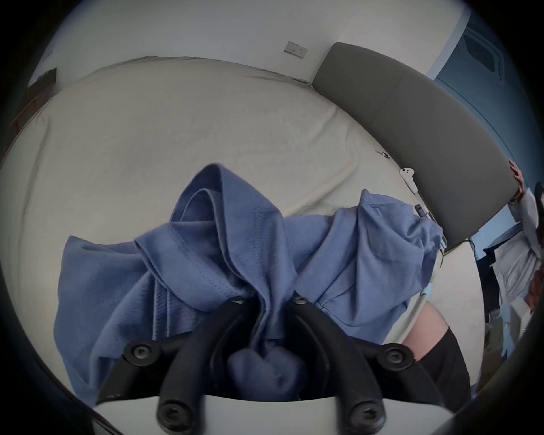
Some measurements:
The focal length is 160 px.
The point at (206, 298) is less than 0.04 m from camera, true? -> no
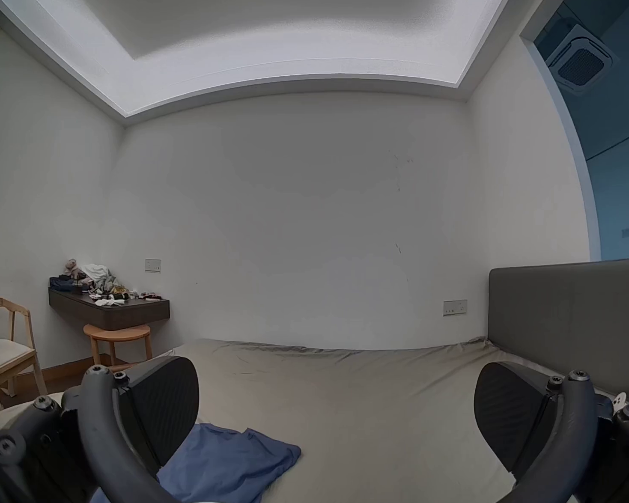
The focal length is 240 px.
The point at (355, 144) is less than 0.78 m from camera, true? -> no
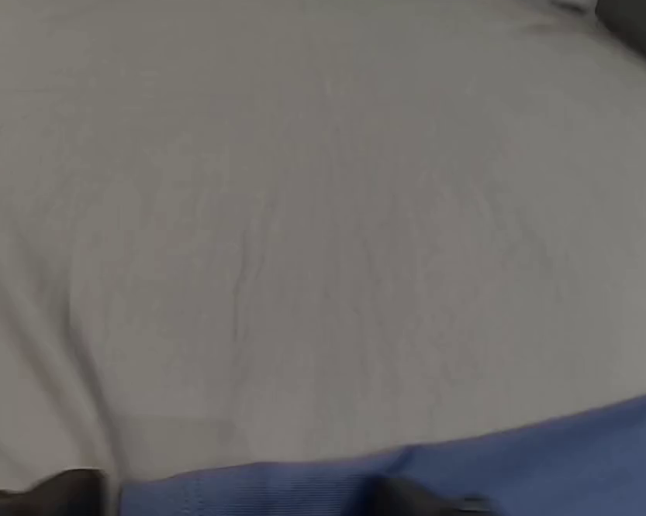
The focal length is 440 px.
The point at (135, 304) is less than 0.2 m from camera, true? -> yes
